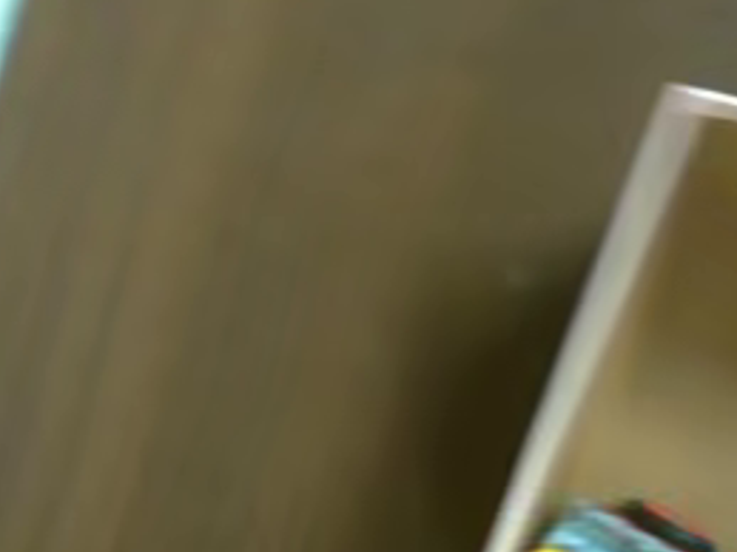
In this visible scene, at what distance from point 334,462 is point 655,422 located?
125mm

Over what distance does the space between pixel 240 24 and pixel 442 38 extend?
0.313ft

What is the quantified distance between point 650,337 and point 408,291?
0.308ft

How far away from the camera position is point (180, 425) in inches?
15.63

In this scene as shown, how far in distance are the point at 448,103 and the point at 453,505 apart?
15.9 cm

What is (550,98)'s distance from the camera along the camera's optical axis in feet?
1.20

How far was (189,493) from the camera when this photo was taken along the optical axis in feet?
1.28

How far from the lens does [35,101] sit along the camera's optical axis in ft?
1.50

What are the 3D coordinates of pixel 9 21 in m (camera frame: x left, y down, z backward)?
(0.181, -0.128, -0.471)

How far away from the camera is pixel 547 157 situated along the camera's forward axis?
1.185 ft

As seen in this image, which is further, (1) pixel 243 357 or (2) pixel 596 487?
(1) pixel 243 357

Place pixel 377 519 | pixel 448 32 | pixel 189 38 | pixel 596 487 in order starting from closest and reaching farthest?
1. pixel 596 487
2. pixel 377 519
3. pixel 448 32
4. pixel 189 38

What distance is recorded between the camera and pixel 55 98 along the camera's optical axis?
17.81 inches

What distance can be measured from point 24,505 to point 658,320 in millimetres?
294

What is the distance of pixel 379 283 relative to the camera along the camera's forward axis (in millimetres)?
376

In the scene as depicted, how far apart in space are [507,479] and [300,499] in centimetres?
8.6

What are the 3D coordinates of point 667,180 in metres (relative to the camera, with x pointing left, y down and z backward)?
(-0.076, -0.024, -0.244)

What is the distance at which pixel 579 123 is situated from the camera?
35.9cm

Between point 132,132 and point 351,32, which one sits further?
point 132,132

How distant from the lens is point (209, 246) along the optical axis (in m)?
0.41

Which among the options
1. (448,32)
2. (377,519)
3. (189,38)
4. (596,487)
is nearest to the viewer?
(596,487)

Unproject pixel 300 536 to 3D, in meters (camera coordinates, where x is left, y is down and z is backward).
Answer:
(0.028, 0.106, -0.368)

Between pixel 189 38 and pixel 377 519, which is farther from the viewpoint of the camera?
pixel 189 38
